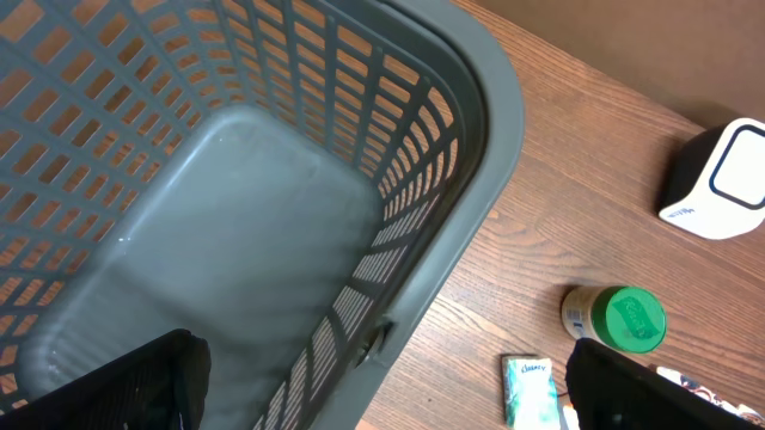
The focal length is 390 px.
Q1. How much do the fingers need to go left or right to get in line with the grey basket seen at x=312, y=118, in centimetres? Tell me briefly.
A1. Roughly 7.1 cm to the left for the grey basket.

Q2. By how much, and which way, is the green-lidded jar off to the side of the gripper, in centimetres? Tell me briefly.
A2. It comes to 22.5 cm to the right.

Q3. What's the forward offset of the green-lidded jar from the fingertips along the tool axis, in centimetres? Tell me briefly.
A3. 23.0 cm along the approach axis.

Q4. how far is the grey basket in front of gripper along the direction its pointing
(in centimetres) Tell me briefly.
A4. 31.7 cm.

